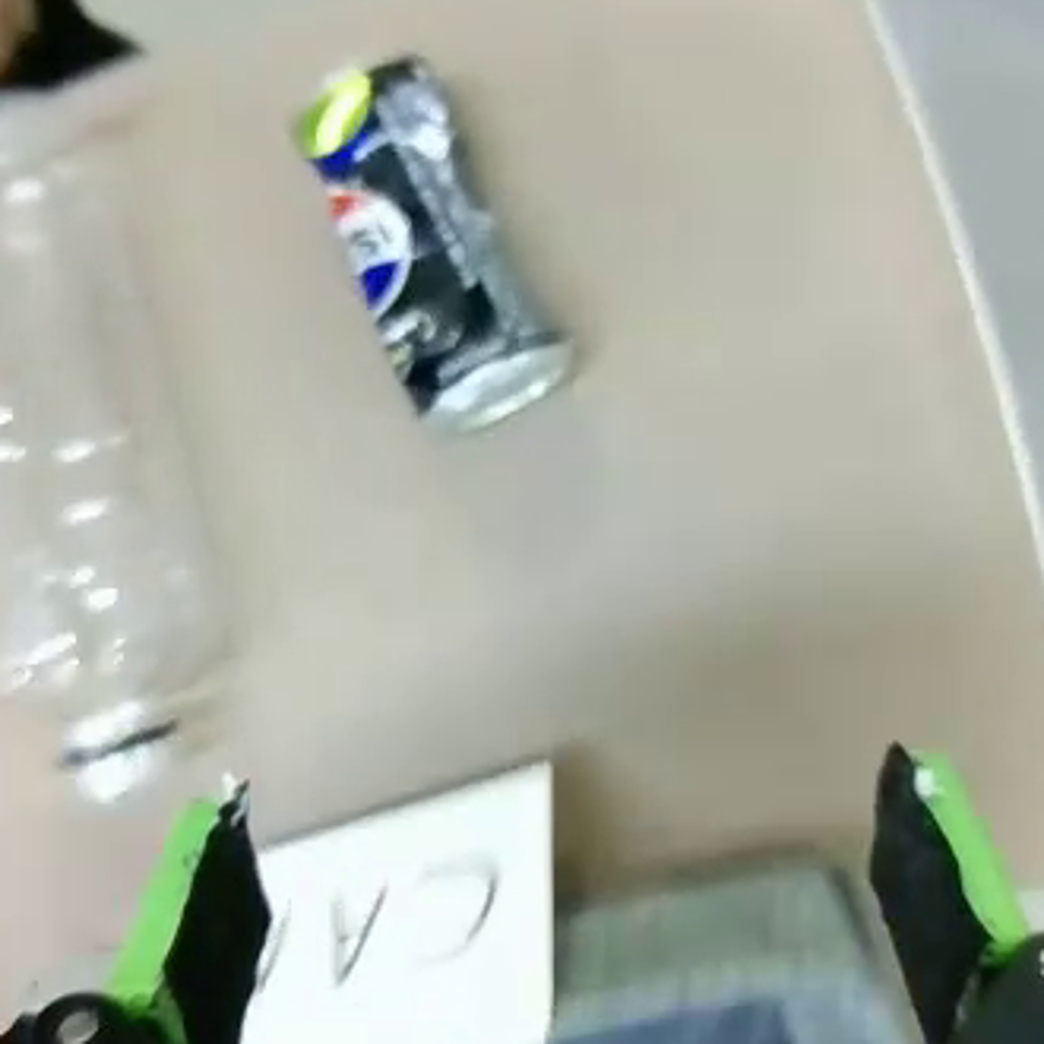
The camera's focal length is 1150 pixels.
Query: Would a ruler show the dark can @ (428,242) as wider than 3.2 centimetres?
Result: Yes
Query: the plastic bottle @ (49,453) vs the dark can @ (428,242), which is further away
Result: The plastic bottle
